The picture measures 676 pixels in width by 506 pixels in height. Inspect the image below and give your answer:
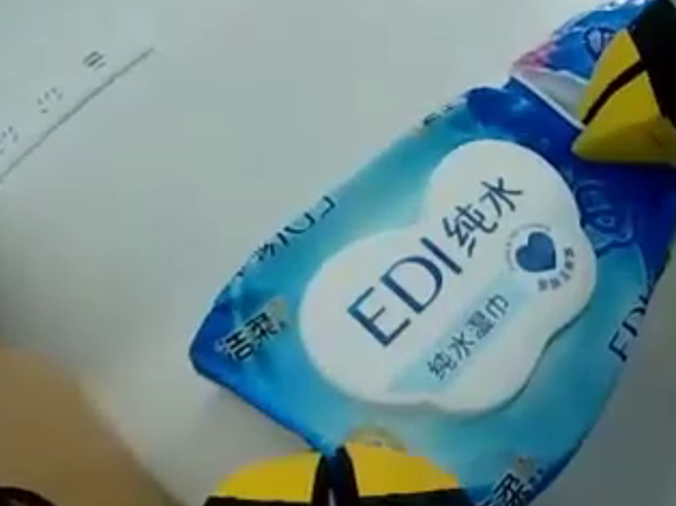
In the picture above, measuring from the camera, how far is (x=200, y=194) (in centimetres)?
20.6

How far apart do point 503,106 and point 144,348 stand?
0.178 metres

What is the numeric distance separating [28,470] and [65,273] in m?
0.133

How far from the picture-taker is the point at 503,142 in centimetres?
15.9

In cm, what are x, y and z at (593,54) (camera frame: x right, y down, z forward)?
(11.3, -8.7, 16.3)

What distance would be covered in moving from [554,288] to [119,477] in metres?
0.156

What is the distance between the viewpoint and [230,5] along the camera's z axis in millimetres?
277

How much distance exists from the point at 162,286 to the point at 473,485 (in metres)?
0.147

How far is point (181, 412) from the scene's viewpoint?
0.163 metres

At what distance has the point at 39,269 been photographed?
0.197 m

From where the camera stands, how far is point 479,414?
0.118m

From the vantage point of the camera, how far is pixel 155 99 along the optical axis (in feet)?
0.787

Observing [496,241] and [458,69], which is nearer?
[496,241]

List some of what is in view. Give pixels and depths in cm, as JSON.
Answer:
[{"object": "large round white tabletop", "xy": [280, 16], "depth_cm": 26.4}]

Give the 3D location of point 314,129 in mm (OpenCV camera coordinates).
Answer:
(-12, -61, 217)

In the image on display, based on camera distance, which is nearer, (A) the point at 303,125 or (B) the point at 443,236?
(B) the point at 443,236

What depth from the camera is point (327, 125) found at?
21.8cm

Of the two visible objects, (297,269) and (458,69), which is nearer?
(297,269)
